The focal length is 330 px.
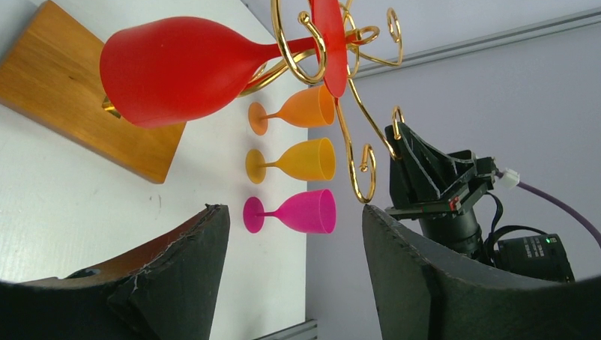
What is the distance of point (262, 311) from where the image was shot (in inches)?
25.74

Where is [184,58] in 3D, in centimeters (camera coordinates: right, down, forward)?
(-8.6, -8.2, 24.0)

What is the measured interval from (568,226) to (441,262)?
0.862 metres

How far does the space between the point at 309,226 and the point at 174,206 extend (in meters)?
0.233

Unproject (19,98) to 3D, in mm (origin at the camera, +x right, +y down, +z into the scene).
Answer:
(-278, -71, 315)

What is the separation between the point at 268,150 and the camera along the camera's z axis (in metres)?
0.751

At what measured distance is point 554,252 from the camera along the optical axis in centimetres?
31.3

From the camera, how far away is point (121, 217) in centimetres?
41.4

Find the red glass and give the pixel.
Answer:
(171,67)

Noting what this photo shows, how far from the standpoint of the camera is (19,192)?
0.322 m

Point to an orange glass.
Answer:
(306, 108)

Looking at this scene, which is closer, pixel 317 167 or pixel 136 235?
pixel 136 235

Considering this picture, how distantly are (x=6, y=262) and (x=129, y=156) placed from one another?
0.535ft

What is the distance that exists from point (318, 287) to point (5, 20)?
0.821m

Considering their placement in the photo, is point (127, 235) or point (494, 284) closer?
point (494, 284)

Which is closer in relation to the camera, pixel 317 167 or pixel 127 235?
pixel 127 235

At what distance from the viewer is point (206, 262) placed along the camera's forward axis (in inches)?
4.46

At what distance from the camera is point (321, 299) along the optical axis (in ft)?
2.894

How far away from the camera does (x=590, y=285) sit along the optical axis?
3.7 centimetres
